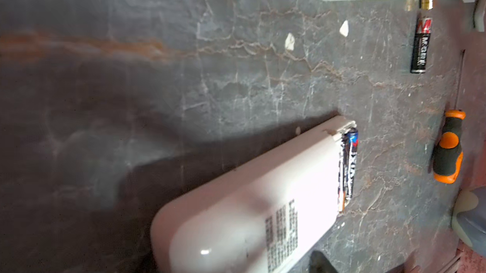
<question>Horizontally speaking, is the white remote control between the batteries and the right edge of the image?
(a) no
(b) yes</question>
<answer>(a) no</answer>
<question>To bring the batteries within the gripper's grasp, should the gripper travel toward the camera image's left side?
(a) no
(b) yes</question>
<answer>(a) no</answer>
